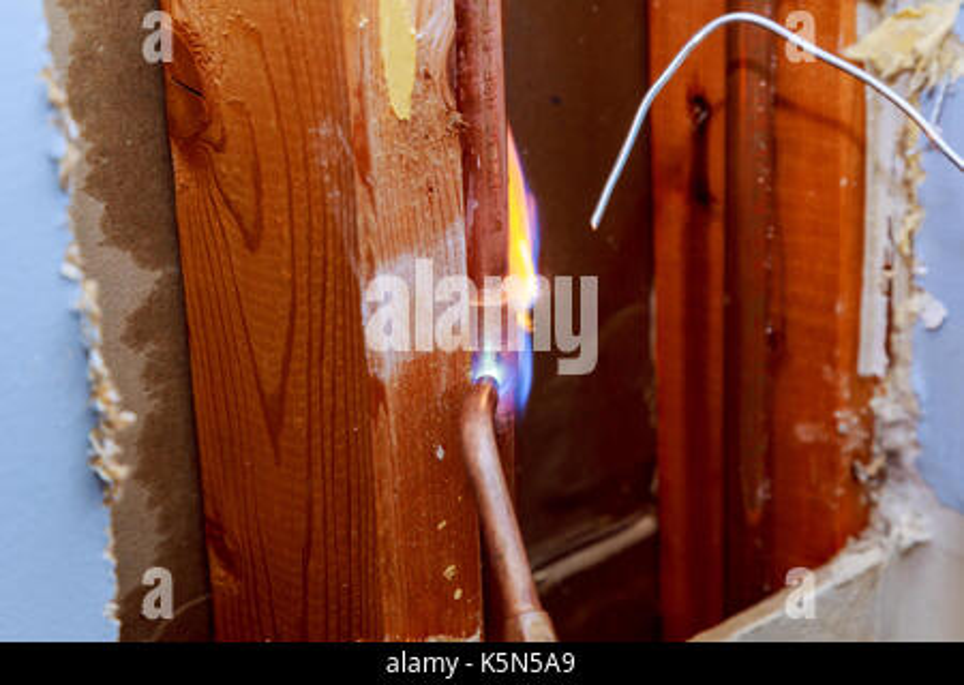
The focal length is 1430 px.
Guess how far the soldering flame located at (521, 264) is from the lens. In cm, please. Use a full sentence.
From where the picture was taken, the soldering flame located at (521, 264) is about 48.9 centimeters away.
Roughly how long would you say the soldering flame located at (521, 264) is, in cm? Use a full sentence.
Along its longest axis, the soldering flame located at (521, 264) measures 9.5 centimeters.
